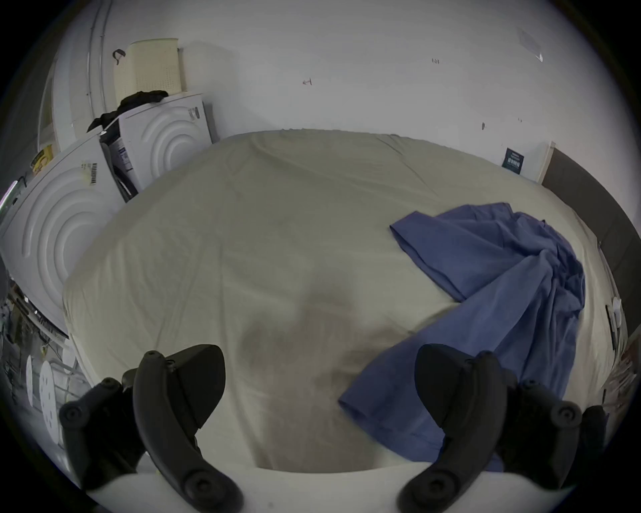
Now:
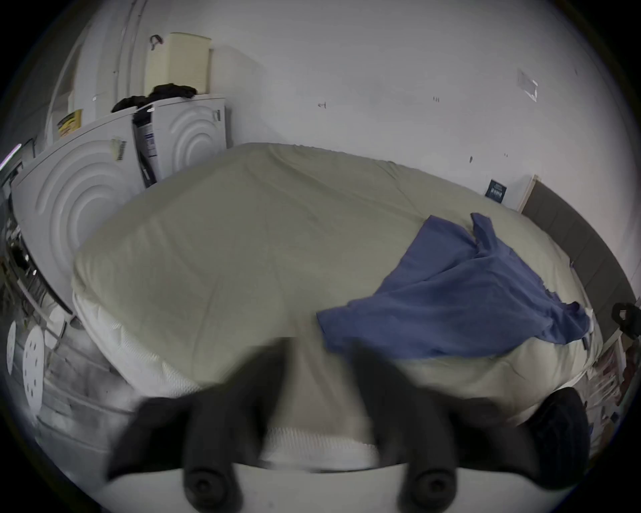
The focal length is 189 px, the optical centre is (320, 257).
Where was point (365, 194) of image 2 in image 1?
[359, 176]
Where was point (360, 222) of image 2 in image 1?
[349, 219]
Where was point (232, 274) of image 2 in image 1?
[172, 320]
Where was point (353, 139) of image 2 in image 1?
[348, 115]
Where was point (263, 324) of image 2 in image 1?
hidden
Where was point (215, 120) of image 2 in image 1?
[193, 118]
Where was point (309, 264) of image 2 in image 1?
[264, 301]
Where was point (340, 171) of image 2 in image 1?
[330, 151]
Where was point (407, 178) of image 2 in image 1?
[413, 152]
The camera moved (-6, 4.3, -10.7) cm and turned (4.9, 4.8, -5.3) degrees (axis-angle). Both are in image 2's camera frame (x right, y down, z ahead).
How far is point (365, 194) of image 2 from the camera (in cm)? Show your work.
In image 1: (359, 176)
Lens distortion: small
With the camera's turn undone = (359, 176) rotated by (-4.9, -4.8, 5.3) degrees = (348, 199)
Disparity in x = 348 - 365 = -17 px
Pixels from centre = 348 - 320 = 28 px
Depth = (focal length * move right - pixels from centre * move ahead) / disparity = (189 * (-6) - 28 * (-10.7)) / (-17) = (-1134 - (-299.6)) / (-17) = -834.4 / (-17) = 49.1 cm
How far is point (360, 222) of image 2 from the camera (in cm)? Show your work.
In image 1: (349, 219)
Lens distortion: small
With the camera's turn undone = (349, 219) rotated by (-4.9, -4.8, 5.3) degrees = (335, 238)
Disparity in x = 335 - 360 = -25 px
Pixels from centre = 335 - 320 = 15 px
Depth = (focal length * move right - pixels from centre * move ahead) / disparity = (189 * (-6) - 15 * (-10.7)) / (-25) = (-1134 - (-160.5)) / (-25) = -973.5 / (-25) = 38.9 cm
